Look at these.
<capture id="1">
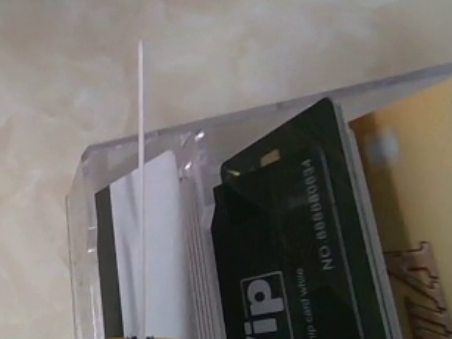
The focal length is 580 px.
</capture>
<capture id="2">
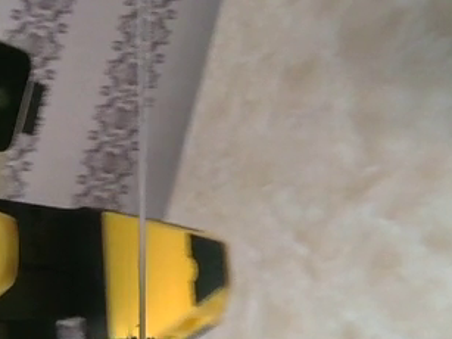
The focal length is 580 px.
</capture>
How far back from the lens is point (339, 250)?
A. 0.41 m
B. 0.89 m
A

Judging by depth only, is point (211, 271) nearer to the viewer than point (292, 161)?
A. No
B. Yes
B

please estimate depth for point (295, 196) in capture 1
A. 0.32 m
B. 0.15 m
B

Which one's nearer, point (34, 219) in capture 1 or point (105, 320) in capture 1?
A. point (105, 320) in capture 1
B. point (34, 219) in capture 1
A

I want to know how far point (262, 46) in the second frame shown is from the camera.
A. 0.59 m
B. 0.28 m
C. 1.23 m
A

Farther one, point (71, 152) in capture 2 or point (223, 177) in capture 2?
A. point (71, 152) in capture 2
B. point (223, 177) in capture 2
A

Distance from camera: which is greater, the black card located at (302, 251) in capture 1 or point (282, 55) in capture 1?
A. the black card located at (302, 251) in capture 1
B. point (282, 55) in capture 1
B

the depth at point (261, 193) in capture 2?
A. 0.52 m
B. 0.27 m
A

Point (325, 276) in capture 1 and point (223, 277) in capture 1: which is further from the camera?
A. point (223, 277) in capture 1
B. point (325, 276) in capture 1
A

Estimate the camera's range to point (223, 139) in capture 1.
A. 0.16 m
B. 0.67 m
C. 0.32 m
A

